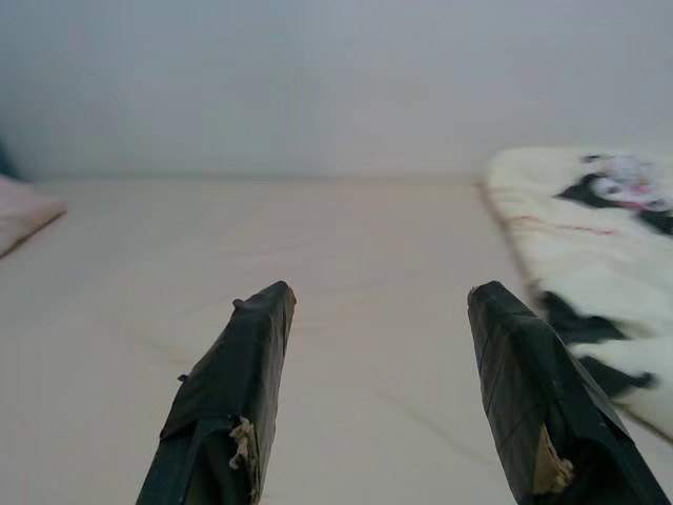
what depth is the spot at 220,31 at
Give it in meters.
Answer: About 0.860 m.
The spot at 635,457 and the spot at 268,219: how much farther off is the second one, in meters?
Answer: About 0.801 m.
Find the depth of the spot at 609,242. Give it in meters.
Answer: About 0.620 m.
dist the spot at 609,242 to the spot at 268,219, in meters?
Answer: About 0.590 m.
Estimate the distance that separates the spot at 355,68 and the spot at 635,457. Give it in meters.
Answer: About 0.891 m.
Can you tell if the spot at 535,184 is more than 1.5 m away from the camera? Answer yes or no.
Answer: No.
